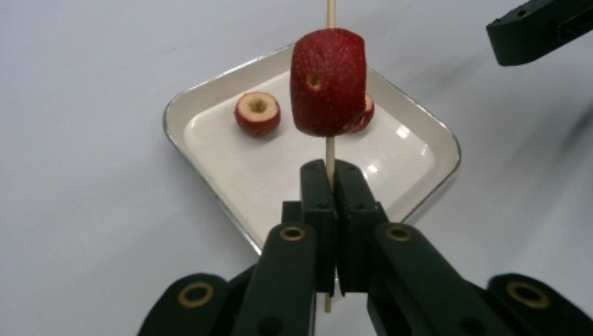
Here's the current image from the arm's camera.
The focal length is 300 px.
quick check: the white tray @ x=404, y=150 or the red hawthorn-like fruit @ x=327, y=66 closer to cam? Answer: the red hawthorn-like fruit
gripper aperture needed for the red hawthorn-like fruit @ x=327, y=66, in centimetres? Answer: roughly 2.2 centimetres
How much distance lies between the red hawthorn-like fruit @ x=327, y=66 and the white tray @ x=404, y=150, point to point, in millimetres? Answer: roughly 145 millimetres
